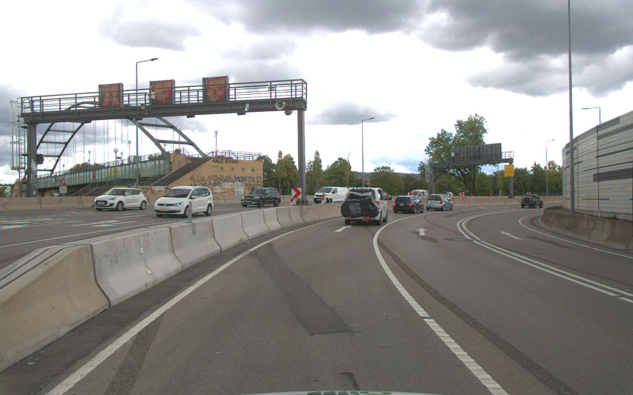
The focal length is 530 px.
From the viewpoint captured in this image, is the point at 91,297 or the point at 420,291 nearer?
the point at 91,297

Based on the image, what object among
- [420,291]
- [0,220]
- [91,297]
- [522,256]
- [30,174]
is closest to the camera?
[91,297]

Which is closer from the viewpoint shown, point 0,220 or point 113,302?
point 113,302

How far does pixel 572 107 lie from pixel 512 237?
10630 millimetres

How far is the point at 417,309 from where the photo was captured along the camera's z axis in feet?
24.3

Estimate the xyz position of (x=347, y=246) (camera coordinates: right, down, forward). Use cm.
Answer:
(79, 150, 1621)

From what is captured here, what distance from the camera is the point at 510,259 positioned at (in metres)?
13.8

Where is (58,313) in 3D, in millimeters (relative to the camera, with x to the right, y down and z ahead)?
(-2854, 1235, 5769)

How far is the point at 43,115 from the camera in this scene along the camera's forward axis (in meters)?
33.4

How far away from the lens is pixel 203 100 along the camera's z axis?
31.9 metres

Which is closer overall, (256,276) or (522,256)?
(256,276)

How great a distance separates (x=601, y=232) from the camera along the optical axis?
2144cm

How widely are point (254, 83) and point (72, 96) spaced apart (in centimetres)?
1177

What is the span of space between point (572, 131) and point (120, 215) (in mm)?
25057

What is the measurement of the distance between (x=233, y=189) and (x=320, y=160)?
56.1 ft

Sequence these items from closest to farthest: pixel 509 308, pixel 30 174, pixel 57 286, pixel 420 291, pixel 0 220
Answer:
pixel 57 286 < pixel 509 308 < pixel 420 291 < pixel 0 220 < pixel 30 174

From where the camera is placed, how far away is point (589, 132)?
27.7m

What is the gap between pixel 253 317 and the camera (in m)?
6.71

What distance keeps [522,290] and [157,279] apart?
622 centimetres

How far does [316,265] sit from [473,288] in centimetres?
372

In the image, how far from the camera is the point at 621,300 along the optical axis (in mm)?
8524

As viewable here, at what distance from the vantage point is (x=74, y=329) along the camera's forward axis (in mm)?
5916

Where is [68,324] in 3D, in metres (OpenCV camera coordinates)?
(-2.76, 1.36, 5.81)
